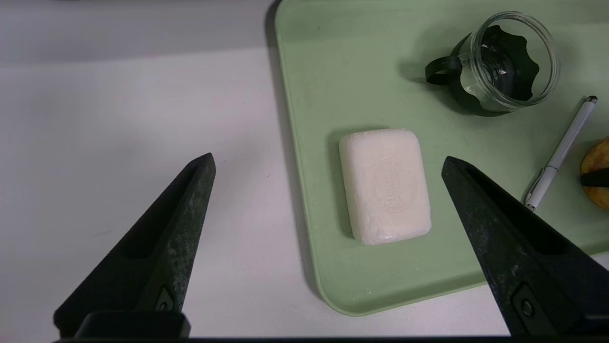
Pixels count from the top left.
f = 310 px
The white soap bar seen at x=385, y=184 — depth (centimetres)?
around 23.0 centimetres

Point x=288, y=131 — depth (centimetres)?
around 25.1 centimetres

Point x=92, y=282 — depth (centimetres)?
around 6.7 centimetres

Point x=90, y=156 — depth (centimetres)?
around 22.4 centimetres

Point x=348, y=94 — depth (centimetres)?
around 26.2 centimetres

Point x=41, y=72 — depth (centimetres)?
around 22.4 centimetres

